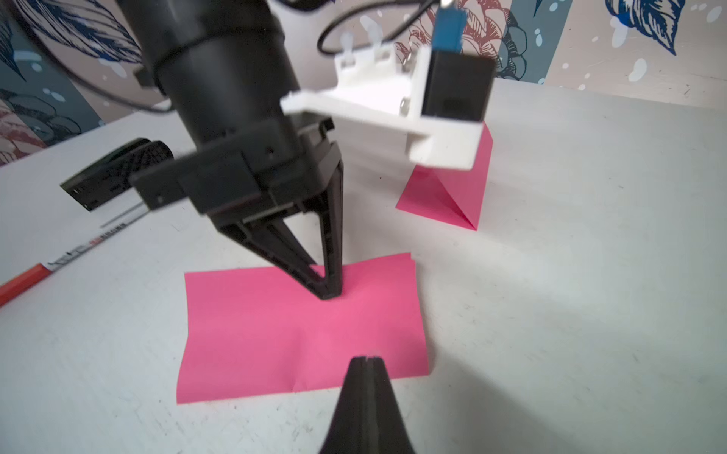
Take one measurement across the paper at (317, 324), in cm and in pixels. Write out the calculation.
Actual size: about 14.9 cm
Endpoints: (188, 338), (421, 313)
Size in pixels = sqrt((421 - 188)^2 + (338 - 313)^2) = 234 px
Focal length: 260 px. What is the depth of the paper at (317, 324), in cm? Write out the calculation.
Distance = focal length * actual size / size in pixels = 260 * 14.9 / 234 = 16.6 cm
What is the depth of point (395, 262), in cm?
17.2
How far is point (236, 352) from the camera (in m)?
0.160
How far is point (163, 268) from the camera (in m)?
0.223
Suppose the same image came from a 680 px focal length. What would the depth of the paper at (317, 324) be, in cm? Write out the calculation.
Distance = focal length * actual size / size in pixels = 680 * 14.9 / 234 = 43.3 cm
